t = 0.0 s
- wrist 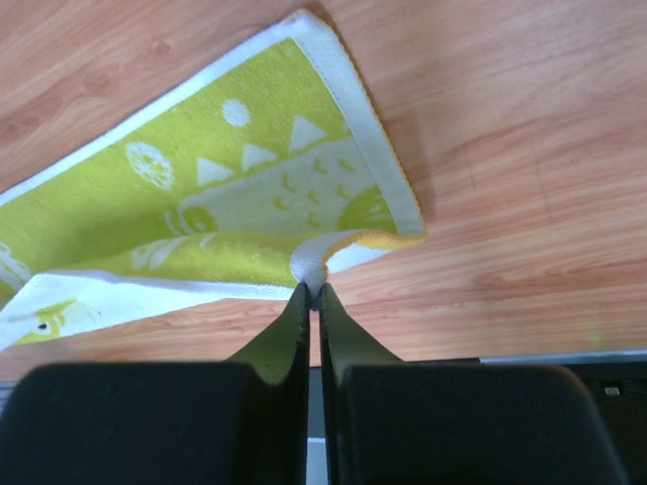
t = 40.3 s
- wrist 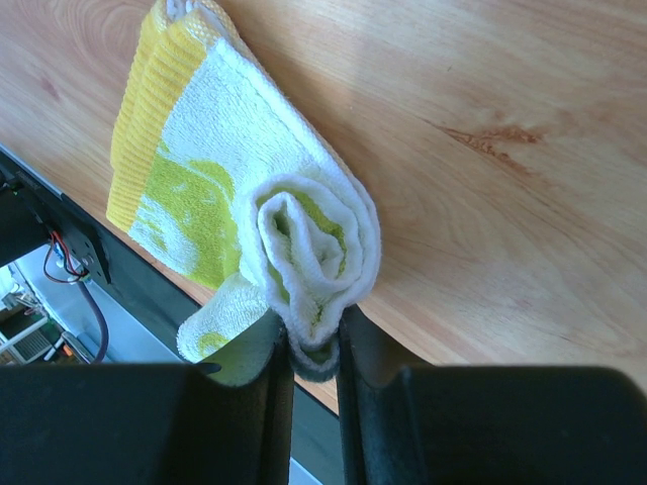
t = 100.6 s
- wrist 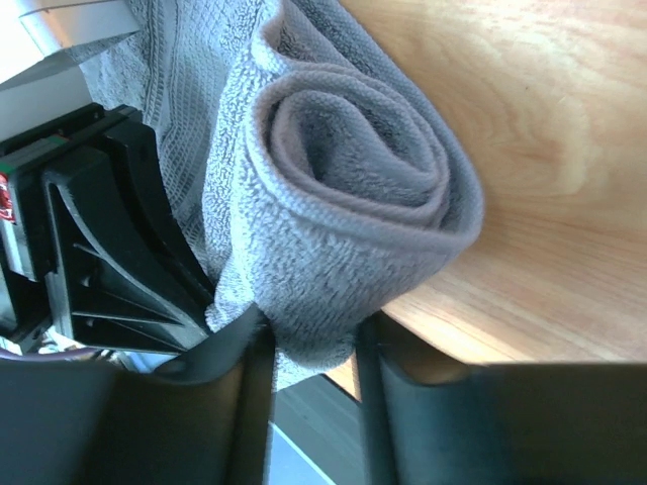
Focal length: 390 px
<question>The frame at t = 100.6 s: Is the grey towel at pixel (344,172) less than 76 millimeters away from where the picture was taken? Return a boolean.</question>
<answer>False</answer>
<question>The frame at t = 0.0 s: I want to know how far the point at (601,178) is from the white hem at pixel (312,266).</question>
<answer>141 millimeters.</answer>
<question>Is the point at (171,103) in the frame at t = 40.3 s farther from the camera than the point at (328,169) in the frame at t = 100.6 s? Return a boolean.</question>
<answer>True</answer>
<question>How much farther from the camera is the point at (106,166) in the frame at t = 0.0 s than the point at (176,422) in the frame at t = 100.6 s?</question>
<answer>203 millimeters.</answer>
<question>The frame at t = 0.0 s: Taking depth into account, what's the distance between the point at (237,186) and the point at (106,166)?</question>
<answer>90 millimeters.</answer>
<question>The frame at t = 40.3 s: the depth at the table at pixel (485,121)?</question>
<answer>96 millimeters.</answer>
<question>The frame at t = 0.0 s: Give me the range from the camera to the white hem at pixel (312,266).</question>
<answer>147 millimeters.</answer>
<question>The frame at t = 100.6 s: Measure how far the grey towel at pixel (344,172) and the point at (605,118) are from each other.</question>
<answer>61 millimeters.</answer>
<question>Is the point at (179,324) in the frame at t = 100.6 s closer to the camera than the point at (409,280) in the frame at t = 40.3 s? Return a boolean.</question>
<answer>False</answer>
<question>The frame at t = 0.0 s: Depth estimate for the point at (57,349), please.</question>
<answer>452 millimeters.</answer>
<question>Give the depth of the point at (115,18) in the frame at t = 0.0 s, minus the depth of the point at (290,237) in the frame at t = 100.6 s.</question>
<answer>91 millimeters.</answer>
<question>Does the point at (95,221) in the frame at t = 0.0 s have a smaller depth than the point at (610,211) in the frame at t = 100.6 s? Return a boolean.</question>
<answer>False</answer>
